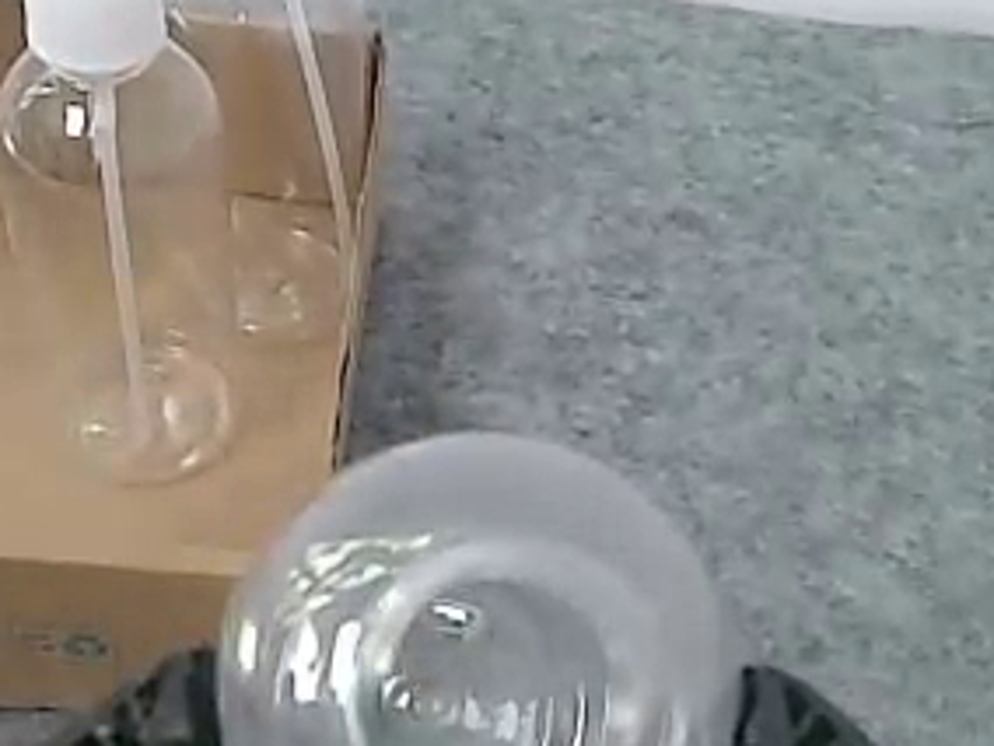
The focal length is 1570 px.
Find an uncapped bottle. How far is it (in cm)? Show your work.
Location: (481, 670)
Opposite edges: (219, 675), (731, 721)
Size in the image = √((731 - 219)² + (721 - 675)²) = 514 px
Actual size ≈ 4.1 cm
Distance = focal length × actual size / size in the image = 1570 × 4.1 / 514 = 12.5 cm
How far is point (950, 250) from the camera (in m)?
0.400
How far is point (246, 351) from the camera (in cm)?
36.2
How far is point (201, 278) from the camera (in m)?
0.332
